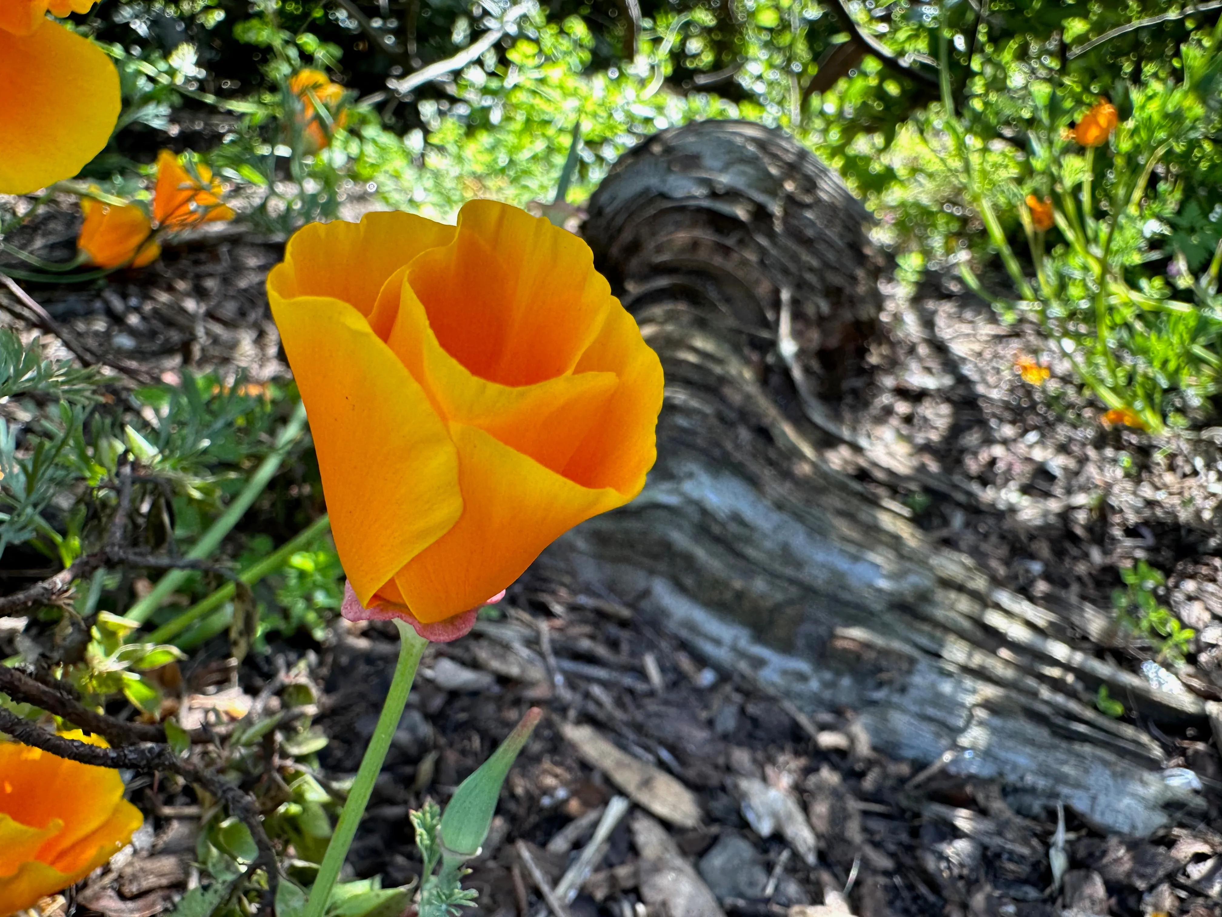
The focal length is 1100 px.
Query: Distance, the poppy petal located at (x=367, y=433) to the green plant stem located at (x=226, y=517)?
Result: 121mm
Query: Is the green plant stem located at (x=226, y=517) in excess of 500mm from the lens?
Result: Nope
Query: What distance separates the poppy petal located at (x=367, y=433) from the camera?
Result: 130mm
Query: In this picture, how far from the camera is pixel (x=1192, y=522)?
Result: 356mm
